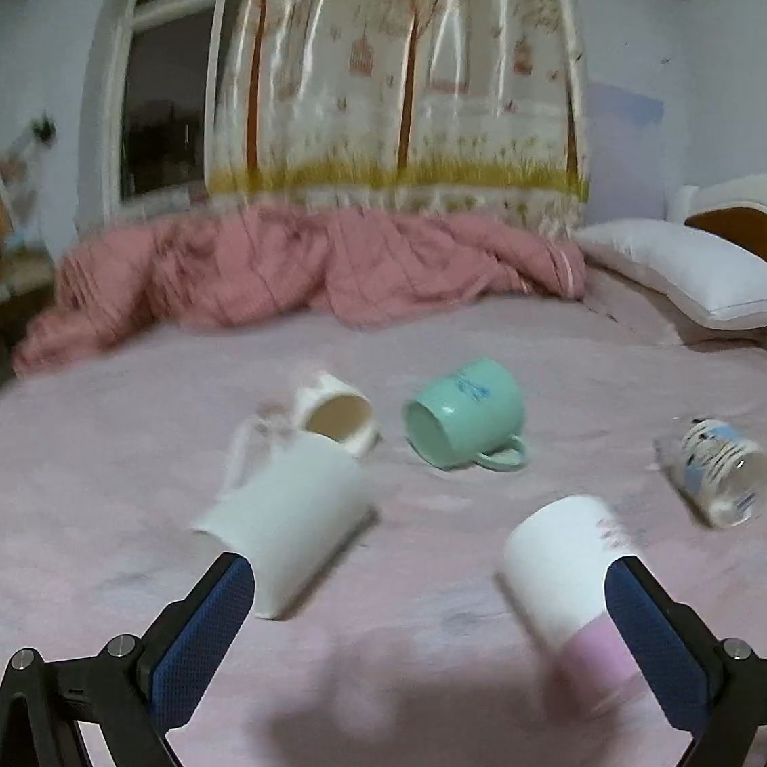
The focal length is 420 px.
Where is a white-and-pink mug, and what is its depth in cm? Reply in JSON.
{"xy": [571, 581], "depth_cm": 18.6}
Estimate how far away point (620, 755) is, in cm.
14.5
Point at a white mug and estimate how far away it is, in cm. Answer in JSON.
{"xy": [293, 520], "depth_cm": 23.5}
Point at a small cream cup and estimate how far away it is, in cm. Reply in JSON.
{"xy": [337, 418], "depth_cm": 40.4}
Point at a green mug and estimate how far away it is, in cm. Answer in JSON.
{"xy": [466, 415], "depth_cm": 36.7}
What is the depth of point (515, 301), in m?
1.044
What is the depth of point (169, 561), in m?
0.259
